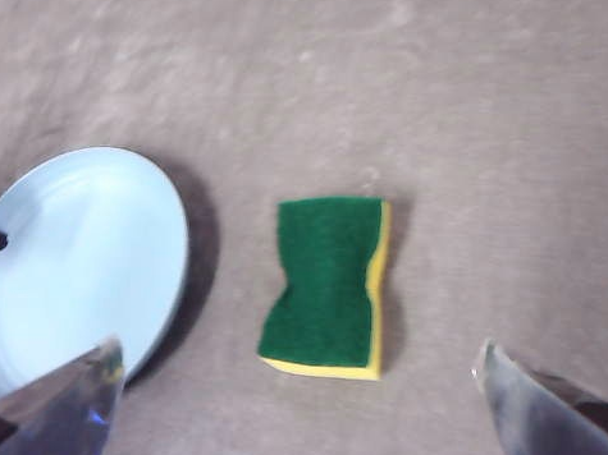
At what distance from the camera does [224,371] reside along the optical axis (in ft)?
1.17

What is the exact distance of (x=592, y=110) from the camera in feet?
1.09

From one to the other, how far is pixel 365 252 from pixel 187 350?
0.449 feet

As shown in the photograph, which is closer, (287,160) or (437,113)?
(437,113)

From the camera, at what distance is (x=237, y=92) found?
17.64 inches

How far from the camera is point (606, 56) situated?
34.4 centimetres

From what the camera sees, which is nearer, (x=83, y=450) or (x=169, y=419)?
(x=83, y=450)

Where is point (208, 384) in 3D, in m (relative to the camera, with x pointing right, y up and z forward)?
(-0.060, -0.098, 0.358)

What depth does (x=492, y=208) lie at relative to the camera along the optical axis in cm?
33.3

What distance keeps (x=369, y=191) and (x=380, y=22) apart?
5.36 inches

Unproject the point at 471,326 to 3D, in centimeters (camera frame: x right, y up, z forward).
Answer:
(9.1, -5.4, 31.2)

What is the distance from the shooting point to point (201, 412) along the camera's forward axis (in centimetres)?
35.2

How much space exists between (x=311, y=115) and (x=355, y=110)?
32mm

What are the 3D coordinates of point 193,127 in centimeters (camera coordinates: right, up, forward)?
(-8.6, 7.8, 45.2)

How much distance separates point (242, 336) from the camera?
0.36 meters

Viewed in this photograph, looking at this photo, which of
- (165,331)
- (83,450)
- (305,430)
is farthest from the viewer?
(165,331)

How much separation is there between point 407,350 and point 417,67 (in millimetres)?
193

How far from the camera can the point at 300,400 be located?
1.078ft

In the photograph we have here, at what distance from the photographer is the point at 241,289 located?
377mm

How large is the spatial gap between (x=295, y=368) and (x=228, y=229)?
0.402 feet

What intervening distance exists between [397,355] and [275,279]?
9.4 centimetres

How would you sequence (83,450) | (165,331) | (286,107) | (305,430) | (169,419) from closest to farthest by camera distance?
(83,450) → (305,430) → (169,419) → (165,331) → (286,107)

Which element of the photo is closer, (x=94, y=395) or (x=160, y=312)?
(x=94, y=395)
